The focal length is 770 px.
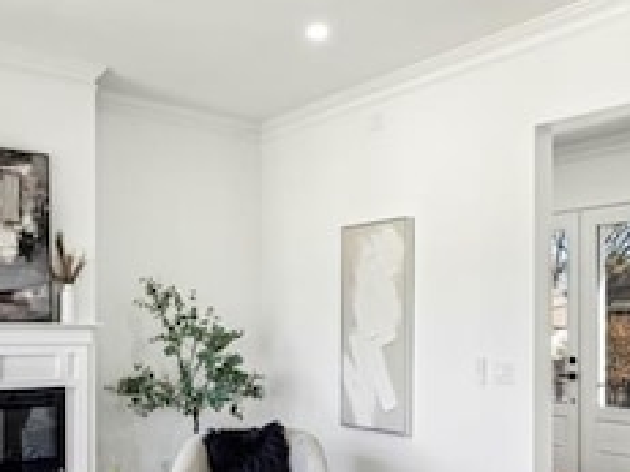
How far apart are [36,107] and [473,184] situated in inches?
98.4

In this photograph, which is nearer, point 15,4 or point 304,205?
point 15,4

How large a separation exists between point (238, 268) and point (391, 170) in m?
1.43

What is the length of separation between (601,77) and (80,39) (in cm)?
262

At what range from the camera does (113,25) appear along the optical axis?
13.2 ft

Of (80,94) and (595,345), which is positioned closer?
(80,94)

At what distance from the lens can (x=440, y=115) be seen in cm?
468

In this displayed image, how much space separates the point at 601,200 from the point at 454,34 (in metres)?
2.98

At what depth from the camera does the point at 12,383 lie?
13.2 ft

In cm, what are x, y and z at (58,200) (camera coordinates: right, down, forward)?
(-150, -20, 442)

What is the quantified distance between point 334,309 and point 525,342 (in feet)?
4.80

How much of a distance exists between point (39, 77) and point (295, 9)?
5.17 ft

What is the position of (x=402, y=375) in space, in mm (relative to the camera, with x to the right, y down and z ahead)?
(517, 863, 4693)

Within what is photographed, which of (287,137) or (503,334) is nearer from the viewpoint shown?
(503,334)

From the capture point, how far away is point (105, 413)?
4.88 meters

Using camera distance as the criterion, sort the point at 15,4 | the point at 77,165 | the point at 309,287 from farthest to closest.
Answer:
the point at 309,287 → the point at 77,165 → the point at 15,4

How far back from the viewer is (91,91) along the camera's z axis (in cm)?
462

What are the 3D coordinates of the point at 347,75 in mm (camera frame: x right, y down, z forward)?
(173, -945, 4878)

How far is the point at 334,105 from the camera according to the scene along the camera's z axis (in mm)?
5312

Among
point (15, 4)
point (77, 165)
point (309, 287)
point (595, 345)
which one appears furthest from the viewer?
point (595, 345)

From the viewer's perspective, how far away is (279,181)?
18.8 ft

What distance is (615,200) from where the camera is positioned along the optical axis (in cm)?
656

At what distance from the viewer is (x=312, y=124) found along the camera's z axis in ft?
18.1
